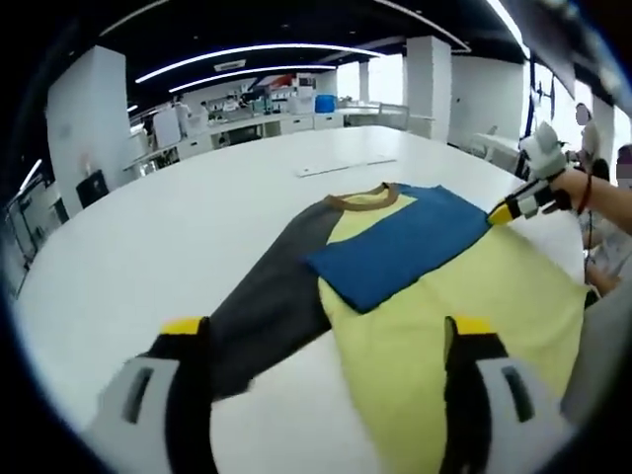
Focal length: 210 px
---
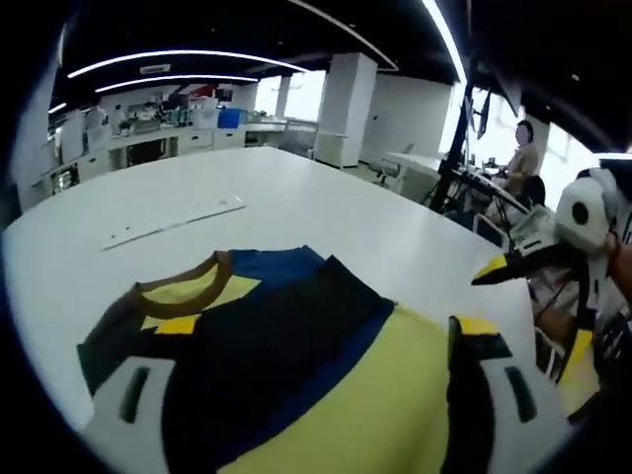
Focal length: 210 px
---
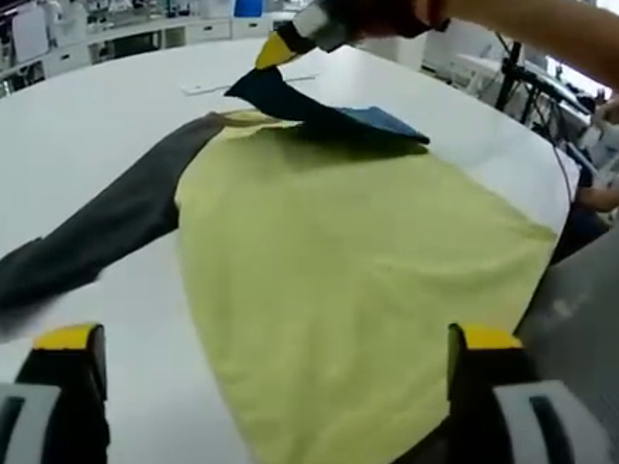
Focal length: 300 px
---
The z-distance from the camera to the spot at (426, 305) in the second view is 23.3cm.
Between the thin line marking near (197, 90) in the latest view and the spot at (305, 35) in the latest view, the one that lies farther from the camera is the thin line marking near (197, 90) in the latest view.
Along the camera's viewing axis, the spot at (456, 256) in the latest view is 25.2cm out.
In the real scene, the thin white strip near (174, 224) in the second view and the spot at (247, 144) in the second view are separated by 303.8cm, point to point.
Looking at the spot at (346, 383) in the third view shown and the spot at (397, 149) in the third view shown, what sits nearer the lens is the spot at (346, 383) in the third view shown.
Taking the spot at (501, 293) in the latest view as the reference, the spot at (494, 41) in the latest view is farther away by 305.3cm.
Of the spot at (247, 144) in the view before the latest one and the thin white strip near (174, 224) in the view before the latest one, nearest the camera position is the thin white strip near (174, 224) in the view before the latest one.
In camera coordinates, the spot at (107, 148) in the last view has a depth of 32.1cm.
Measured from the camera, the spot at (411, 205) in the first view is 32.7cm away.
